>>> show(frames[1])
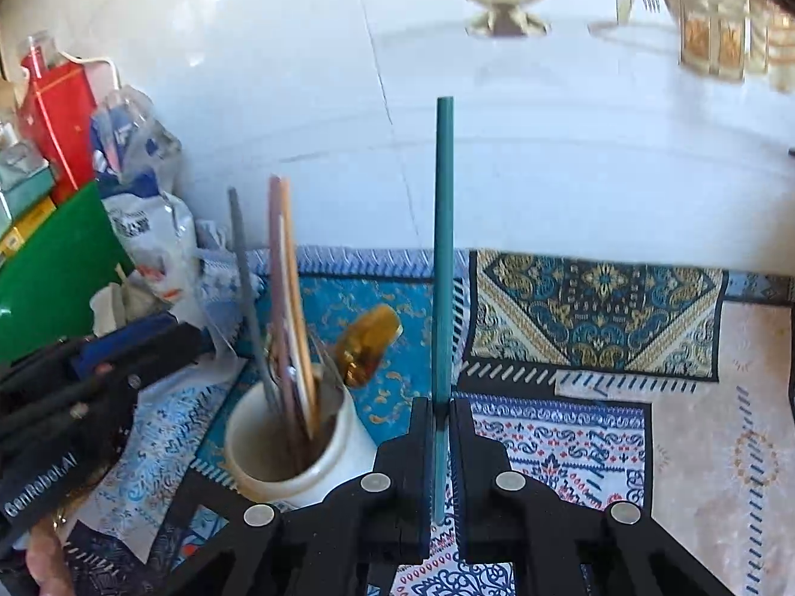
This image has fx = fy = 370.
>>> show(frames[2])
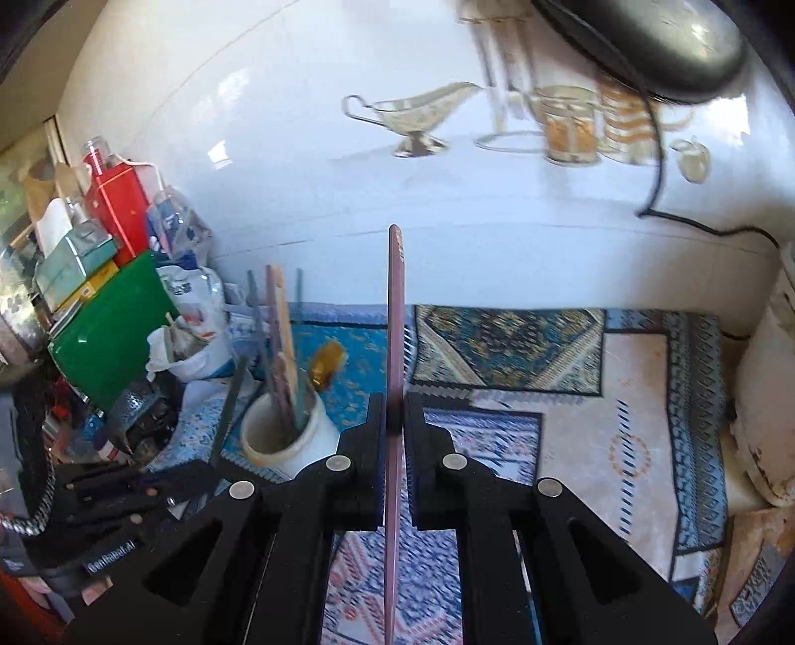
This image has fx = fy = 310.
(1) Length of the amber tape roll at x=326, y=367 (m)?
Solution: 0.045 m.
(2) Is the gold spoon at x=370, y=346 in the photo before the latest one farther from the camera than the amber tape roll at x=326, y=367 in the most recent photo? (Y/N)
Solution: N.
